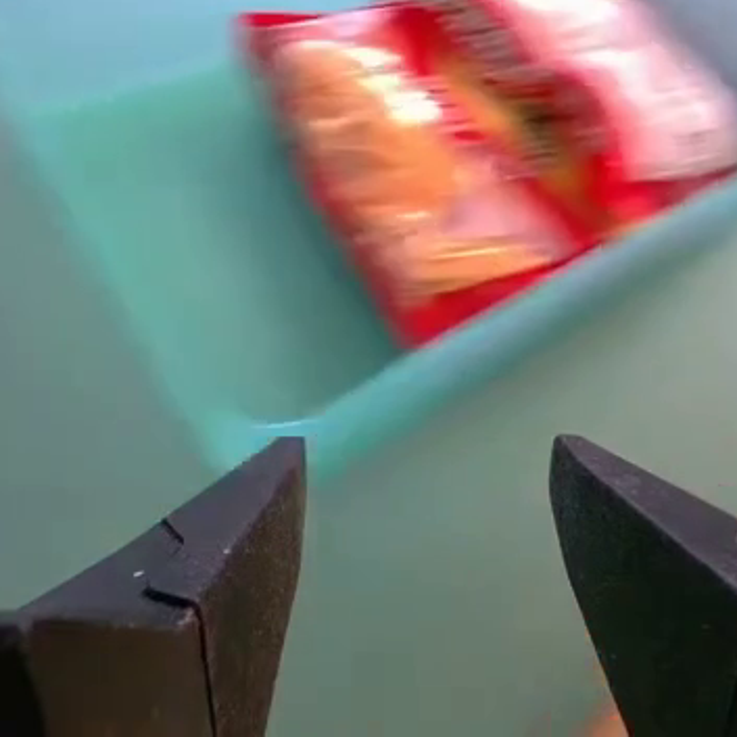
**In which horizontal direction in the image should the gripper be moved to line up with the packet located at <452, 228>?
(A) right (B) left**
A

**Which way across the photo must the teal bin located at <107, 65> be dragged so that it reaches the packet? Select right or left.
(A) right (B) left**
A

**Is 20 inches of forward travel enough to carry the fingertips beyond the point where they line up with the teal bin located at <107, 65>?
(A) No (B) Yes**
B

